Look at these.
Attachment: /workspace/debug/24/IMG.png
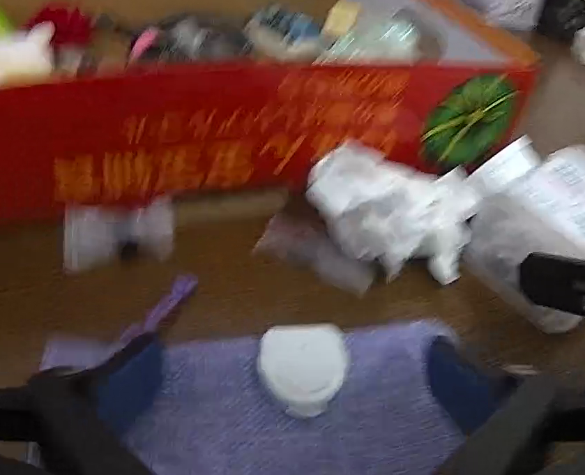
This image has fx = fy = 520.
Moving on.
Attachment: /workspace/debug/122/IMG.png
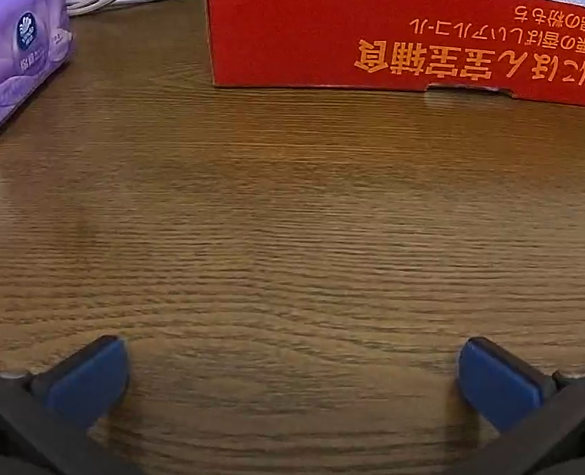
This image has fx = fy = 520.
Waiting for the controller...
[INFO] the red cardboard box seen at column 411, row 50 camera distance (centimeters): 28.3
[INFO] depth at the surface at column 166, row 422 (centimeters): 14.0
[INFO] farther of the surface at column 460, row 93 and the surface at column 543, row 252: surface at column 460, row 93
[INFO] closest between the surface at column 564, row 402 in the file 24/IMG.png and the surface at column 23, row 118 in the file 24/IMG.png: surface at column 564, row 402 in the file 24/IMG.png
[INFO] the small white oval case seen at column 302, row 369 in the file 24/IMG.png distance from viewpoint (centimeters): 15.7
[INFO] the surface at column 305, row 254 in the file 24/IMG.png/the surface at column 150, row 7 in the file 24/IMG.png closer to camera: surface at column 305, row 254 in the file 24/IMG.png
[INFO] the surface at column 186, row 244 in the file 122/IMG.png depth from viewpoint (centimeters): 19.9
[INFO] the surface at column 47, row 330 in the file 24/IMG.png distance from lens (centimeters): 16.7
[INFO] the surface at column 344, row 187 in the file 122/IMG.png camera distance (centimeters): 22.7
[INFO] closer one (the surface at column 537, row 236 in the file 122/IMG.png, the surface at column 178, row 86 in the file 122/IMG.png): surface at column 537, row 236 in the file 122/IMG.png
